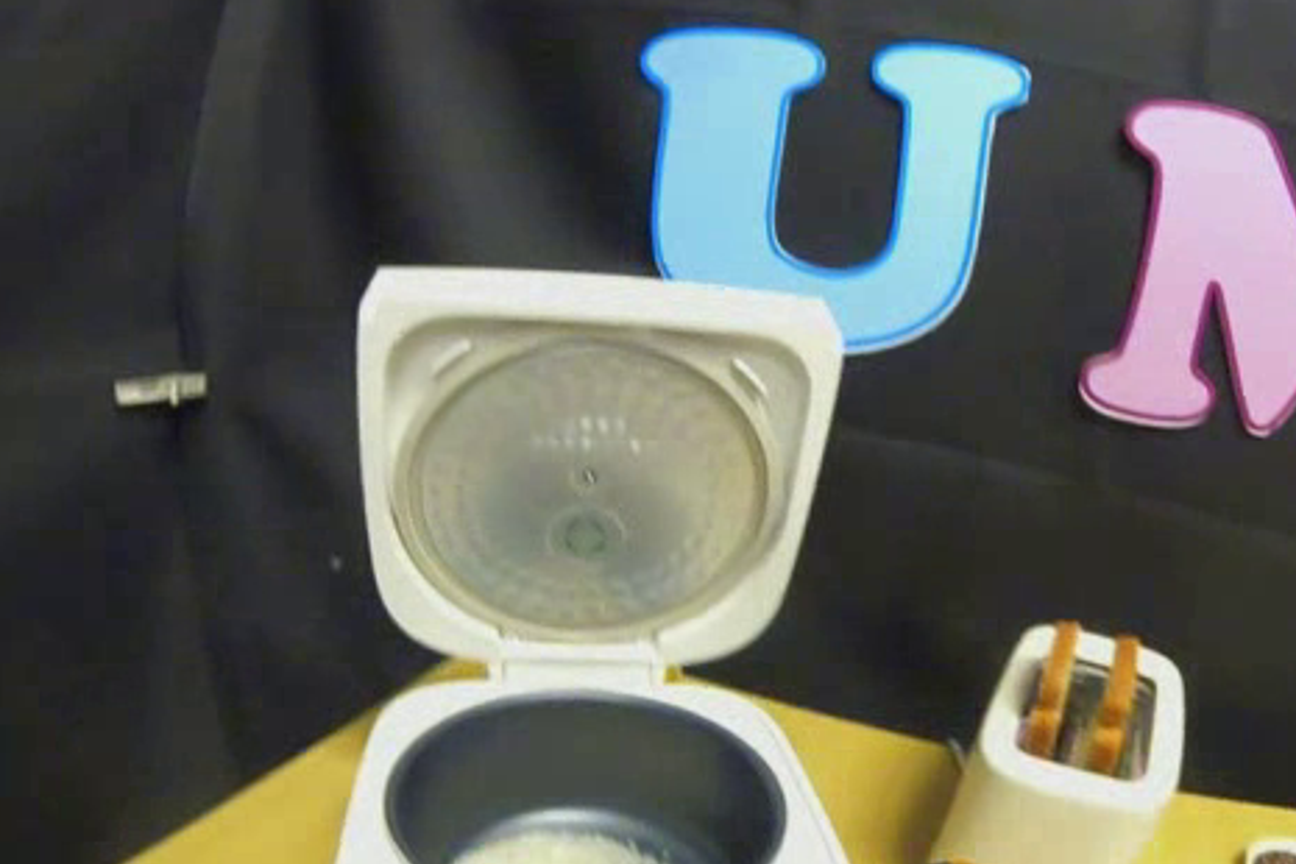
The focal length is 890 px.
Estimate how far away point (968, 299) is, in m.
0.696
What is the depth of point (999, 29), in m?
0.619
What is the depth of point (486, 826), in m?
0.474
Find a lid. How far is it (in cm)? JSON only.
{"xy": [589, 402], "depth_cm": 44.1}
